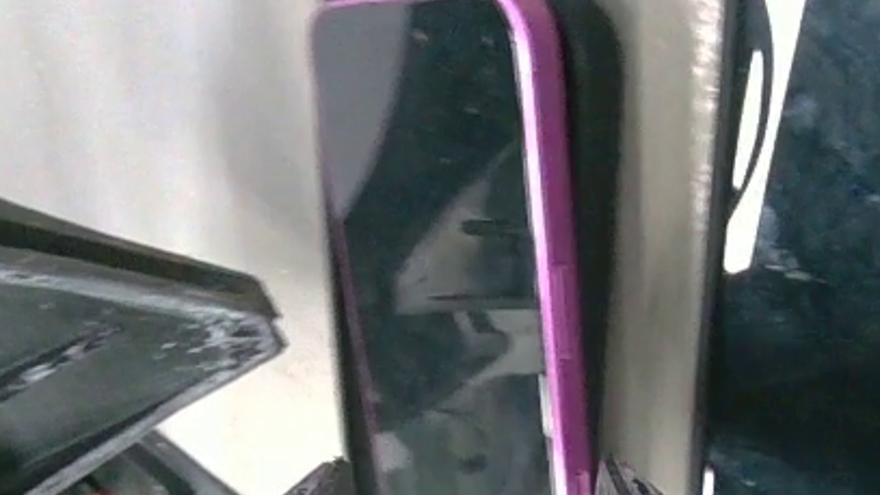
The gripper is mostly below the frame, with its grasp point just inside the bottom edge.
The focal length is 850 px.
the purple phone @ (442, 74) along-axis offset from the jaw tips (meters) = 0.055
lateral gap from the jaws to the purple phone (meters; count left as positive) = 0.006
